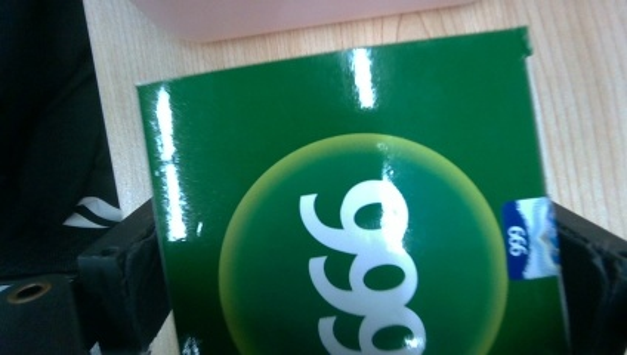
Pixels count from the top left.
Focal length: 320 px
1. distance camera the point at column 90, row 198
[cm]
The camera is 25.7 centimetres from the point at column 90, row 198.
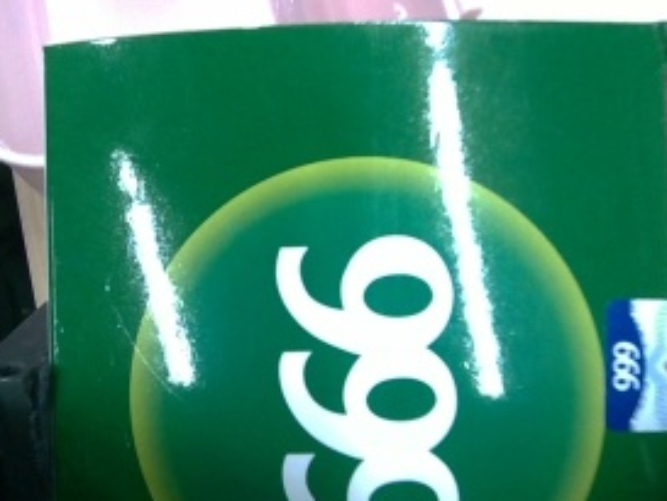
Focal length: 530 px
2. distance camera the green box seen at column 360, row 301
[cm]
The camera is 6.5 centimetres from the green box seen at column 360, row 301.
